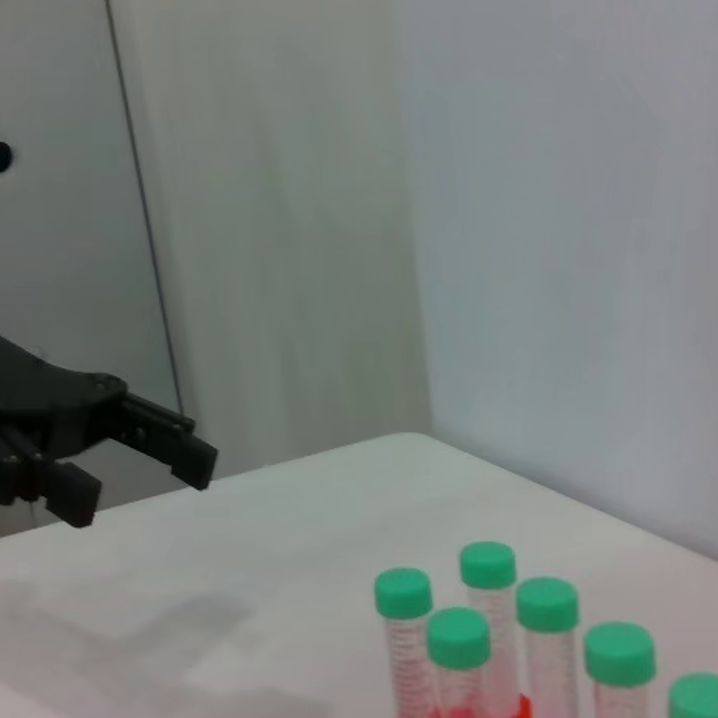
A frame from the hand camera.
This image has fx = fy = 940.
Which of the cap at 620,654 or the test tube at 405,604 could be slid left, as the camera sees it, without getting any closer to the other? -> the test tube
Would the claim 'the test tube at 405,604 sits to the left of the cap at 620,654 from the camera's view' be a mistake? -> no
